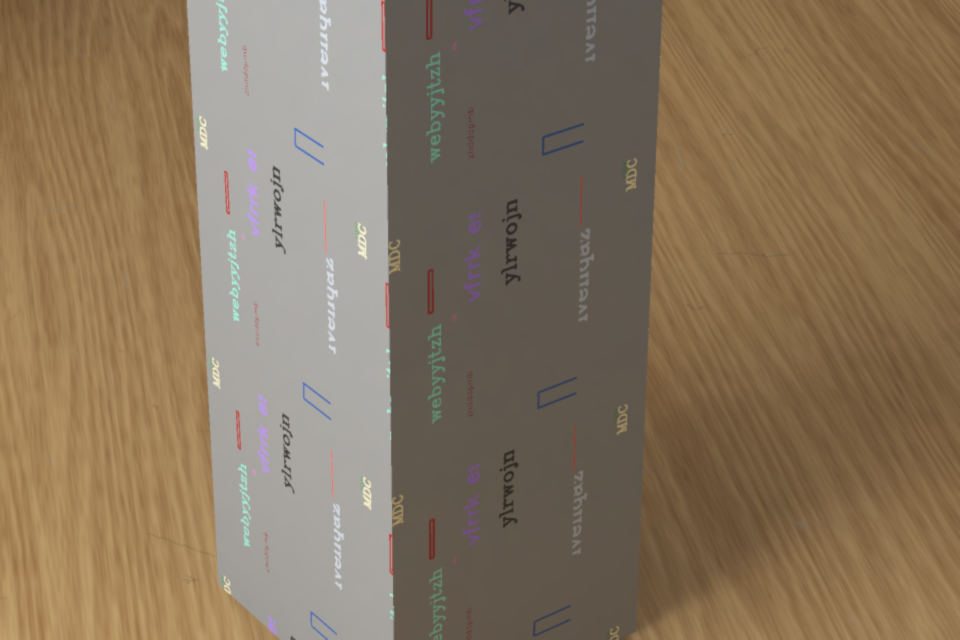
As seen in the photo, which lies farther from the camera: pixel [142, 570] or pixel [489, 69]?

pixel [142, 570]

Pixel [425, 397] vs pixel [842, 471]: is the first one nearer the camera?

yes

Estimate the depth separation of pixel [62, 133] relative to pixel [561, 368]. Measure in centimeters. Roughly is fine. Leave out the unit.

28

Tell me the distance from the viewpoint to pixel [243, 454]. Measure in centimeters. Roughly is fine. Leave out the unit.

61

